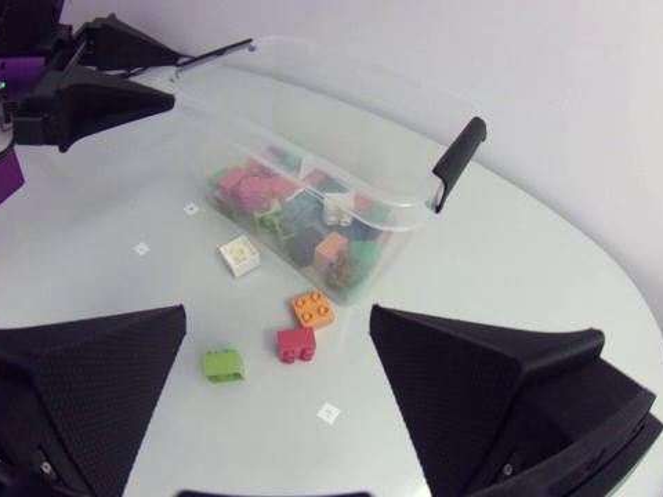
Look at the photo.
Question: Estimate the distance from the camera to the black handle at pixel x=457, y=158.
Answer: It's roughly 18.5 cm from the lens.

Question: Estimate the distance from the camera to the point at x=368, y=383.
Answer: It's roughly 27.2 cm from the lens.

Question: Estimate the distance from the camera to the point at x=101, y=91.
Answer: It's roughly 13.1 cm from the lens.

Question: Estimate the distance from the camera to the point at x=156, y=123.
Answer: It's roughly 49.9 cm from the lens.

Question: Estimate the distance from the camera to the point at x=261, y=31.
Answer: It's roughly 56.1 cm from the lens.

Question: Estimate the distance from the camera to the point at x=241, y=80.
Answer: It's roughly 32.8 cm from the lens.

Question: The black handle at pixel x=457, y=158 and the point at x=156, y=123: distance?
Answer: It comes to 54.9 cm.

